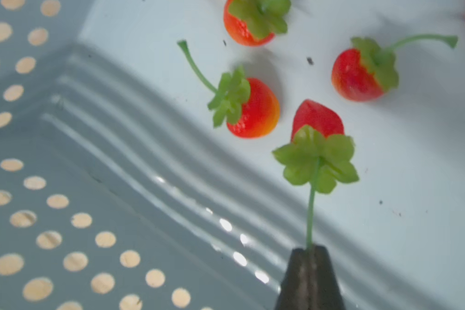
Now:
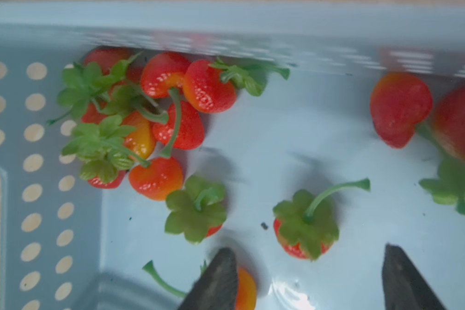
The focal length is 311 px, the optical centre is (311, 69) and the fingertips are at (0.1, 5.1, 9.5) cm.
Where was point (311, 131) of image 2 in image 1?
out of view
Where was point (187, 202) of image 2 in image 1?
out of view
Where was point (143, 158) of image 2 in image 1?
out of view
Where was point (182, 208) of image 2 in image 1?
[248, 0]
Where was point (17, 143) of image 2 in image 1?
out of view
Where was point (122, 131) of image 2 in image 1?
out of view
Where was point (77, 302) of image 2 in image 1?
[44, 59]
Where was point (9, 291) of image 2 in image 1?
out of view
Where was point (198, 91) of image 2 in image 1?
out of view
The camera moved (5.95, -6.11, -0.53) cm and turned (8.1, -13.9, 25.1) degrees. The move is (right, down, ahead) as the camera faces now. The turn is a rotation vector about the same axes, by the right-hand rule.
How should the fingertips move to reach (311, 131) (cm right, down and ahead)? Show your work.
Match in image 1: out of view, so can't triangulate
Estimated depth ≈ 14.0 cm
Right of the camera ≈ 0.0 cm
Down from the camera ≈ 2.6 cm
From the fingertips = (right, down, depth) − fingertips = (0.0, 2.6, 14.0) − (0.1, 5.1, 9.5) = (-0.1, -2.5, 4.5) cm
Would closing now pinch that exact spot? no
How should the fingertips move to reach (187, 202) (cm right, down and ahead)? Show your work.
Match in image 1: out of view, so can't triangulate
Estimated depth ≈ 14.9 cm
Right of the camera ≈ -5.9 cm
Down from the camera ≈ 5.9 cm
From the fingertips = (right, down, depth) − fingertips = (-5.9, 5.9, 14.9) − (0.1, 5.1, 9.5) = (-6.0, 0.8, 5.4) cm
Would closing now pinch that exact spot? no
